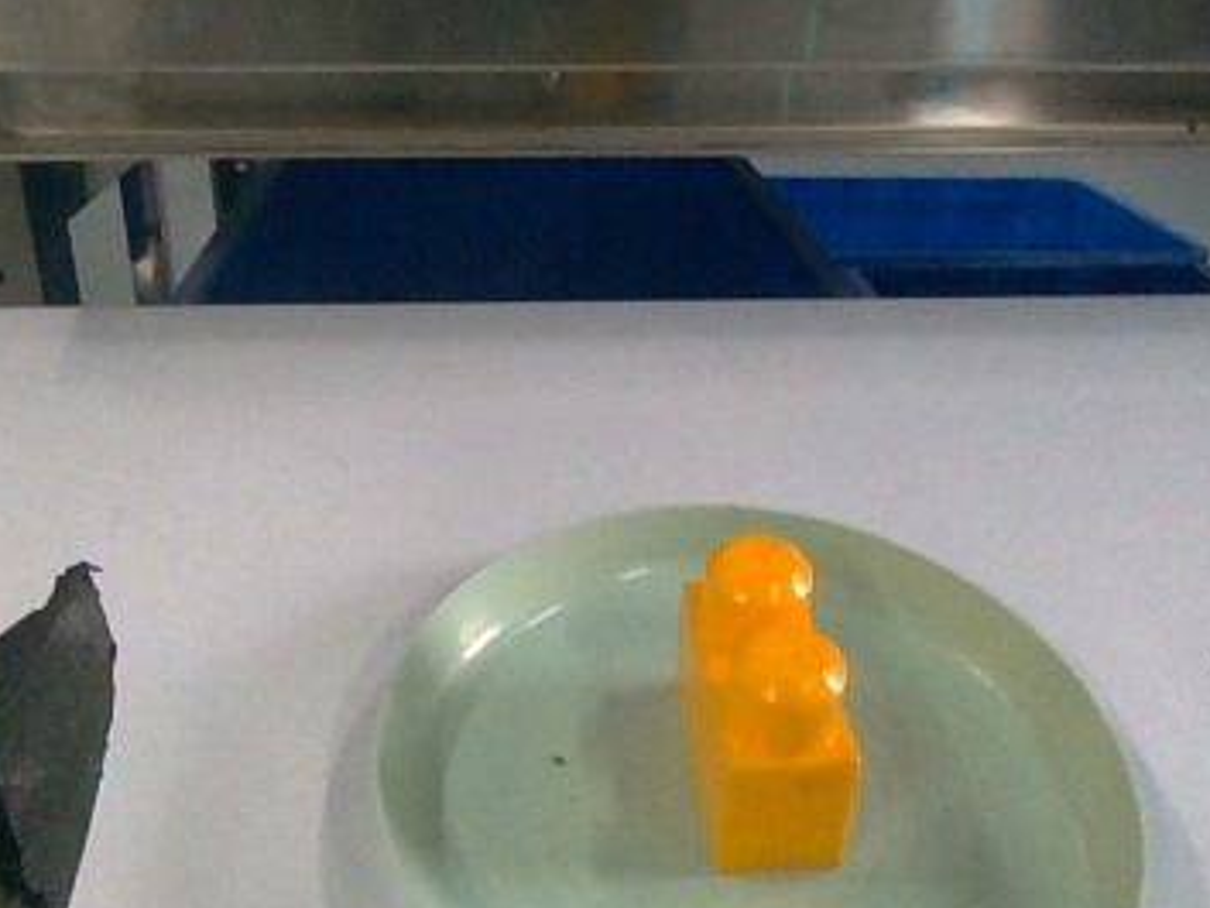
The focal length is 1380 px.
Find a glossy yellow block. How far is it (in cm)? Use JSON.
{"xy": [776, 762], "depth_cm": 30.0}
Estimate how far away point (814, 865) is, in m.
0.318
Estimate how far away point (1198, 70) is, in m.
0.496
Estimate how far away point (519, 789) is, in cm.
33.8
